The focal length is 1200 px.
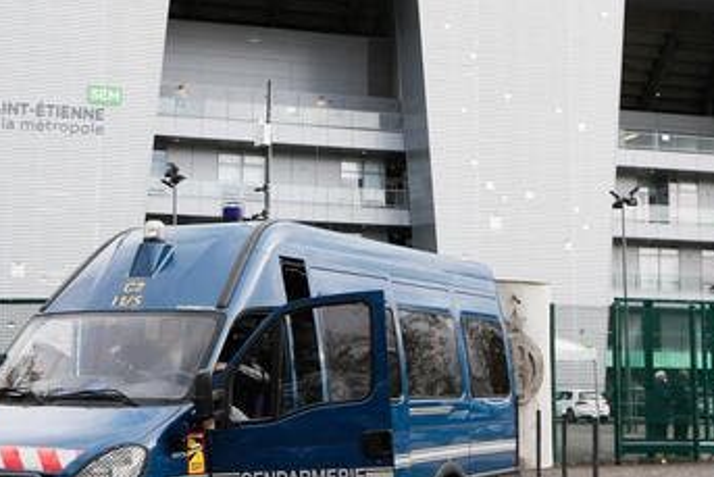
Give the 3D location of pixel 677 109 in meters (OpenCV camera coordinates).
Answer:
(18.08, -7.31, 68.75)

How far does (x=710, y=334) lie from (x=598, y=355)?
1978mm

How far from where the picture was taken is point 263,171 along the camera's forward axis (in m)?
52.6

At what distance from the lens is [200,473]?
7.02m

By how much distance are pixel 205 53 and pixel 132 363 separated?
163ft

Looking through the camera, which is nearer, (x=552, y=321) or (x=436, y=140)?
(x=552, y=321)

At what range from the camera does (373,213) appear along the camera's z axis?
175 ft

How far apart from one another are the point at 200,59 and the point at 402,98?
9711 millimetres

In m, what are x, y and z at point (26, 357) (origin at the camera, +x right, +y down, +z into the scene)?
(-2.18, 0.78, 7.79)

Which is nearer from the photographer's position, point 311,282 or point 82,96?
point 311,282

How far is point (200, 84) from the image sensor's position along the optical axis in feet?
181

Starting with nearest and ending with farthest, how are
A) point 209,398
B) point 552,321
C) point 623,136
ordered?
point 209,398, point 552,321, point 623,136

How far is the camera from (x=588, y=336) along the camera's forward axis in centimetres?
2148

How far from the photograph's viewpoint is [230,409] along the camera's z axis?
23.8 ft

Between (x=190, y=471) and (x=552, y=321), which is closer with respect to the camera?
(x=190, y=471)

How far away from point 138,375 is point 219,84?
49.2m

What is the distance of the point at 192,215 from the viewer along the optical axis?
168 ft

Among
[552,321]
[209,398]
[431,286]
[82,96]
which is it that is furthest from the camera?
[82,96]

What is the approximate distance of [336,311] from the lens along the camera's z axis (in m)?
8.42

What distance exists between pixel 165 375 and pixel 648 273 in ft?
171

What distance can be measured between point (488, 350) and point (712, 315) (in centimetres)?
1103

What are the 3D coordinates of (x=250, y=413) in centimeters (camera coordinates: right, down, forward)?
(-67, 110, 754)

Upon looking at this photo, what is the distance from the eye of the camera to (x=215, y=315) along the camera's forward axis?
7.59 meters
